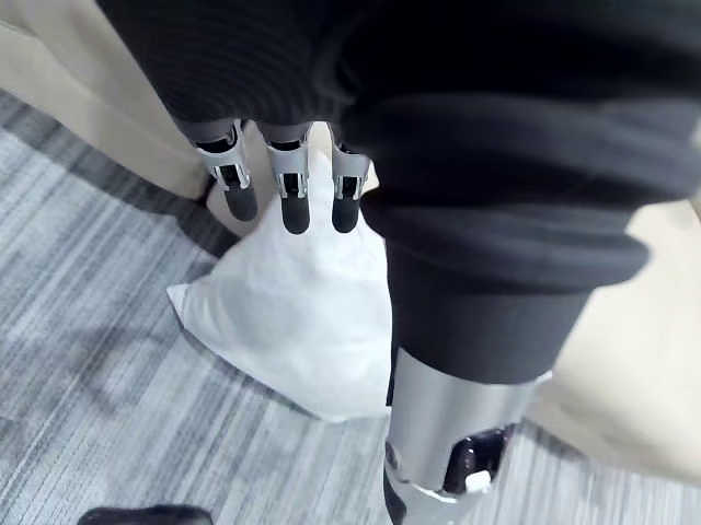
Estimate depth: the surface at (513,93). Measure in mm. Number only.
48
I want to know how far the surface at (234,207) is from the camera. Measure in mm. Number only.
170
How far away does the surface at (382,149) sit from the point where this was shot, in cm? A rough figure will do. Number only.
6
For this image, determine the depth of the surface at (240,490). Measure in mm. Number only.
507
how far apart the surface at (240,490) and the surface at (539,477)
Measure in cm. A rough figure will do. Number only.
78
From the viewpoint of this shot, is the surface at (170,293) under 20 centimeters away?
no
